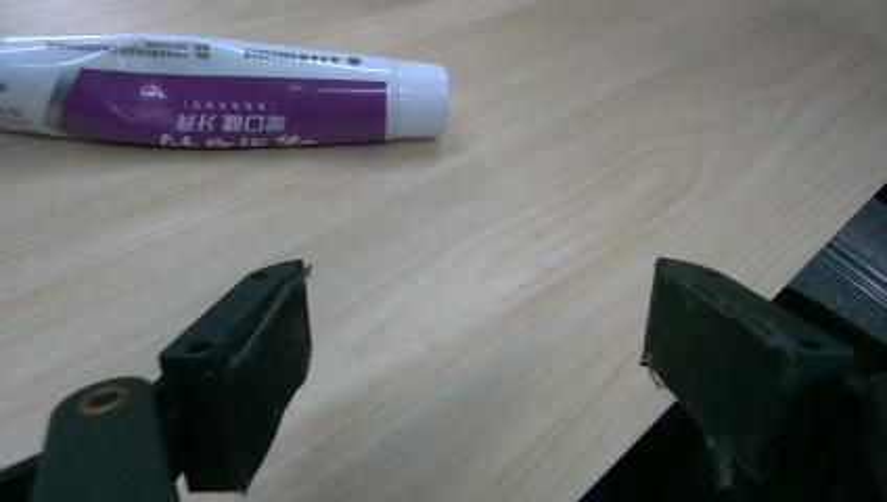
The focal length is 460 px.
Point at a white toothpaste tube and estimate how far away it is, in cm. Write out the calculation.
Pixel: (139, 88)
Opposite edges: (220, 146), (226, 40)
Size in the image = √((226 - 220)² + (146 - 40)²) = 106 px
True size ≈ 3.6 cm
Distance = focal length · true size / size in the image = 460 · 3.6 / 106 = 15.6 cm
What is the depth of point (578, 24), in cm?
25.7
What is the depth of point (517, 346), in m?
0.141
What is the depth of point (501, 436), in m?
0.125
